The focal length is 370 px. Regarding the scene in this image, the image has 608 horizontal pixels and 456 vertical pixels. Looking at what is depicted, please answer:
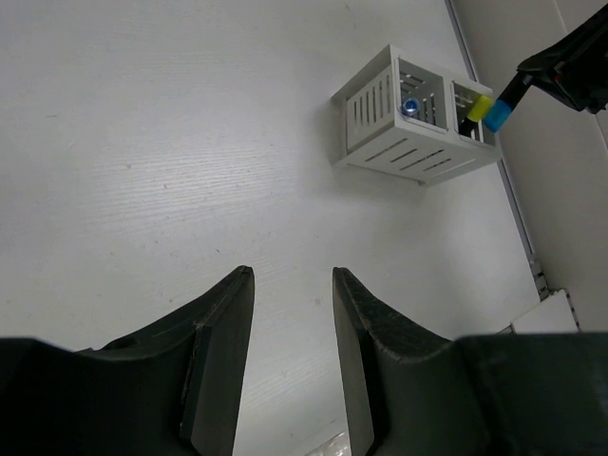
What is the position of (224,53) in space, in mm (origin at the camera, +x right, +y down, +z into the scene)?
(-103, -226, 466)

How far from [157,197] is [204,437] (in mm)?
355

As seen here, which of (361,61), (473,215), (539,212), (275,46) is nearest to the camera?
(275,46)

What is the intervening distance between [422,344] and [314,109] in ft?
1.60

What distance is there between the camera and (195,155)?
1.394ft

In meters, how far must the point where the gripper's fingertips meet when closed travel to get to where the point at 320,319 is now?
0.33

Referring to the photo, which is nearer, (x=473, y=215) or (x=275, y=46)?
(x=275, y=46)

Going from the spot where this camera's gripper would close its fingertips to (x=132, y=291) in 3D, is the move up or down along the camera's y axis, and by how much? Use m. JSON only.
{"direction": "down", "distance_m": 0.042}

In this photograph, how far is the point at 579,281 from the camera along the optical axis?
0.71 m

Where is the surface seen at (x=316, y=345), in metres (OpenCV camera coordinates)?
(0.013, 0.138, 0.458)

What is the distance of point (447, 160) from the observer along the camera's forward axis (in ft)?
1.64

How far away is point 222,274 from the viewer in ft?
1.37

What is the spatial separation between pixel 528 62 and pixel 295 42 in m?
0.30

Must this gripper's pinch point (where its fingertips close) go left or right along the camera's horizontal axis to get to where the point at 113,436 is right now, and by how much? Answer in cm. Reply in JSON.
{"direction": "left", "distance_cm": 2.0}

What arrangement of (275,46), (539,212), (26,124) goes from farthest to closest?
(539,212), (275,46), (26,124)

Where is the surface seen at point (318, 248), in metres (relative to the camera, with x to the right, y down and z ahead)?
(0.016, 0.020, 0.484)

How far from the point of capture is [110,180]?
0.38m

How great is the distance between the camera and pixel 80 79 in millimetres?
379

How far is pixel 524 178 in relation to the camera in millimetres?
744

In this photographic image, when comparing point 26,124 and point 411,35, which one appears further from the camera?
point 411,35

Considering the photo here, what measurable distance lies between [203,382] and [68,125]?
1.267 feet

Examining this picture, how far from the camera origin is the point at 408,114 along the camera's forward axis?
40.8cm

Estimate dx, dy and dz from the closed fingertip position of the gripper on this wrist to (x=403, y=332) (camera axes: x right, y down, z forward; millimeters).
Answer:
(27, 5, -69)

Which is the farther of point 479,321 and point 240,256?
point 479,321

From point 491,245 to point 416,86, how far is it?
1.105 ft

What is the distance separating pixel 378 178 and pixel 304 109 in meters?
0.15

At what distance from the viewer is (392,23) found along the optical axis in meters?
0.64
